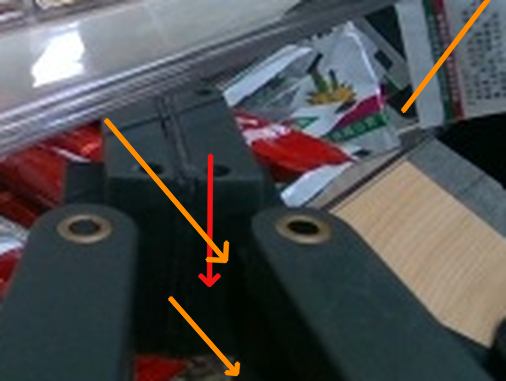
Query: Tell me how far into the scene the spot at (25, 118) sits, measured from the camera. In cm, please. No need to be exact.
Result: 9cm
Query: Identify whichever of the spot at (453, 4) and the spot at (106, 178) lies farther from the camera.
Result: the spot at (453, 4)
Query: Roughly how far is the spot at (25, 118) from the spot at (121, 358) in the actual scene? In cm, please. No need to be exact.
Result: 5cm
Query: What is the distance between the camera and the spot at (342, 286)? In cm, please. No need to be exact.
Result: 7cm
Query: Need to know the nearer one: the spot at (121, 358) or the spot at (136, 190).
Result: the spot at (121, 358)
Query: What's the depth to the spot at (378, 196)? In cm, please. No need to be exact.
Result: 58cm
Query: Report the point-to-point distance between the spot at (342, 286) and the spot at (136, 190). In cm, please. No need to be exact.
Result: 3cm
